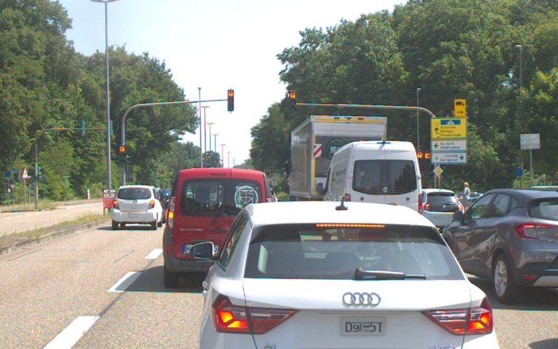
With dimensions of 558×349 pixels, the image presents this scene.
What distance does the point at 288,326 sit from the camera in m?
4.45

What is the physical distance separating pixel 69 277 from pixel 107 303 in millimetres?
3402

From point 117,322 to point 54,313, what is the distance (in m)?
1.07

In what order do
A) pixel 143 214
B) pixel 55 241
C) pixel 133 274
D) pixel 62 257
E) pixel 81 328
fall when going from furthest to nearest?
pixel 143 214 > pixel 55 241 > pixel 62 257 > pixel 133 274 > pixel 81 328

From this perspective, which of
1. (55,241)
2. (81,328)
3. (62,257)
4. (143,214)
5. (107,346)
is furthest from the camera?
(143,214)

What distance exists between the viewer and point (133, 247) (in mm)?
21521

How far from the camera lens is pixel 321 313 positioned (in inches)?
177

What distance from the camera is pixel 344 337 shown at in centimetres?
445

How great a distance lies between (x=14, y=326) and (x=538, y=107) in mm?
44511

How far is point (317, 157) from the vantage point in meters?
29.0

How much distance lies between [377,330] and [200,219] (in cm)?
834

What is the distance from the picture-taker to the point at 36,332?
8.94 meters

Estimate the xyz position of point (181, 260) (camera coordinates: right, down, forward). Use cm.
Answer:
(-144, 122, 1255)

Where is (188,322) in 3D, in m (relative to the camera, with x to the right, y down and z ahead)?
(-1.04, 1.61, 9.75)

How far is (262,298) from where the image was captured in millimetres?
4482

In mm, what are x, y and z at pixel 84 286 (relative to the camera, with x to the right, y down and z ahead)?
(-3004, 1643, 13059)

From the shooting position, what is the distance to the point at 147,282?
44.8 feet

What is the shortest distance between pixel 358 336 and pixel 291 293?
403 mm

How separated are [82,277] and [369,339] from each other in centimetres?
1036

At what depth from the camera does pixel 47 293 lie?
1209 cm

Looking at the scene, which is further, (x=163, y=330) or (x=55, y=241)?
(x=55, y=241)

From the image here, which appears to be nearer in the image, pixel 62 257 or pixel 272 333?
pixel 272 333

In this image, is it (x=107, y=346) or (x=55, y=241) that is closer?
(x=107, y=346)
